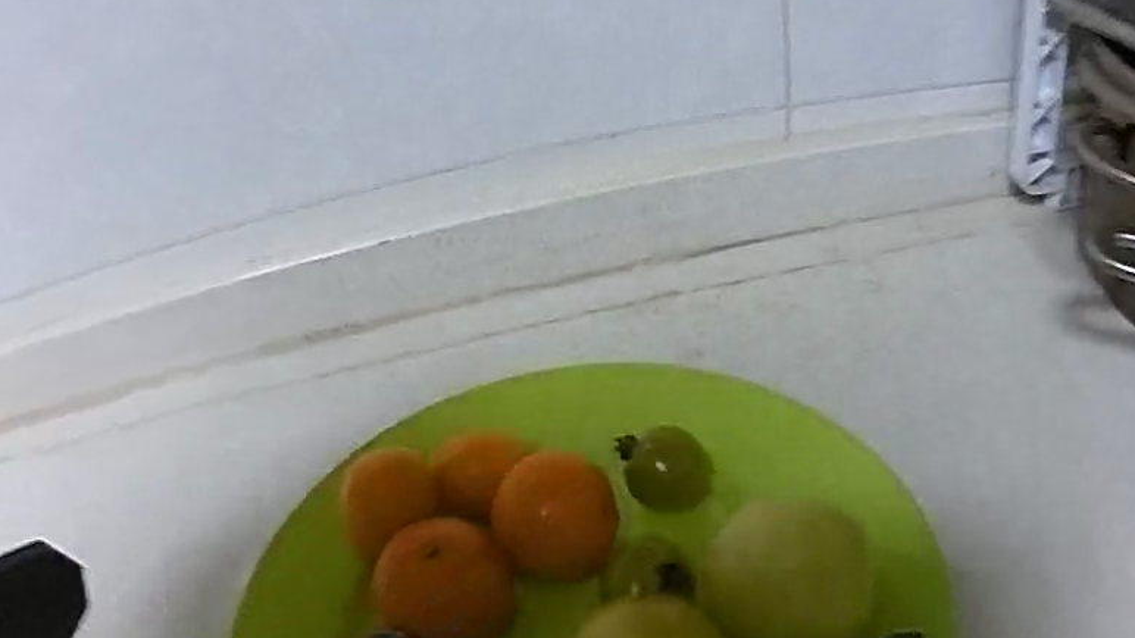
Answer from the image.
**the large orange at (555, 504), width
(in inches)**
Something like 1.5 inches.

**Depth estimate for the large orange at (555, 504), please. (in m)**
0.272 metres, roughly.

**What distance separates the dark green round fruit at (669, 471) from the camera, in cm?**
Maybe 29.8 centimetres.

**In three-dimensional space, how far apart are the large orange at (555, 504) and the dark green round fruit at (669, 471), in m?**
0.045 metres

